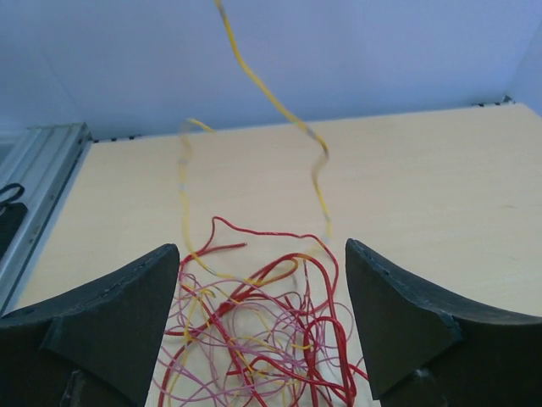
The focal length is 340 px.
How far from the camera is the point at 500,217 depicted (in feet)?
1.237

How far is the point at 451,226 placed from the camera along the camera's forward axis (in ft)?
1.216

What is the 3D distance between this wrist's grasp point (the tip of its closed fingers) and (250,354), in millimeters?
173

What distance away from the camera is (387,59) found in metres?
0.523

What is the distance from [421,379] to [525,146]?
52.3 centimetres

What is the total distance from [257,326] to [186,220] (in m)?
0.160

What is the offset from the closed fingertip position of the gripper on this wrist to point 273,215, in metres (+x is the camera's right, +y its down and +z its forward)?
(0.006, -0.008, 0.249)

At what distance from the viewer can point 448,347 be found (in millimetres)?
62

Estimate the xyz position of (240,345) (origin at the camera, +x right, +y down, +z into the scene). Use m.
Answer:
(-0.028, 0.121, 0.290)

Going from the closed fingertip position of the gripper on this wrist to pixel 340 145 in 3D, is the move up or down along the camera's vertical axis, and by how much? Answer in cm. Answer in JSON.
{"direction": "up", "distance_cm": 10.7}

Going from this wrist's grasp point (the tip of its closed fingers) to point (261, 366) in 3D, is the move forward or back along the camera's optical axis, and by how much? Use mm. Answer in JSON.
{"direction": "forward", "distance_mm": 128}

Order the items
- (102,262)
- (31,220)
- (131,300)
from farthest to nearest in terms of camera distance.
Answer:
(31,220)
(102,262)
(131,300)

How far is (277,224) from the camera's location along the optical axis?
388 mm

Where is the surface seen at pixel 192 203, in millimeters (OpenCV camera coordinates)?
(-100, -4, 420)

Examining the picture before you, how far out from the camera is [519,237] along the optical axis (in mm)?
356

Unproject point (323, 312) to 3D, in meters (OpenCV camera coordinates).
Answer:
(0.047, 0.098, 0.308)

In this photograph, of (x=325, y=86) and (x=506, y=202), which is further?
(x=325, y=86)

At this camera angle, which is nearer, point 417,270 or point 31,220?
point 417,270

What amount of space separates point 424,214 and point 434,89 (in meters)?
0.293

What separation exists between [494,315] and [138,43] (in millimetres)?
533

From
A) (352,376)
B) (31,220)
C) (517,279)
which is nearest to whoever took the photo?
(352,376)

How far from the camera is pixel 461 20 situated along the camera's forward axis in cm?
49.4

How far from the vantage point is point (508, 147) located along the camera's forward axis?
0.467 m

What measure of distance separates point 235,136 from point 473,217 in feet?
1.123

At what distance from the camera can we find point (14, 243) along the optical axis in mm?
376

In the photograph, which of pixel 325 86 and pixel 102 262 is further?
pixel 325 86

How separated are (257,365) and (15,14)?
1.731 ft
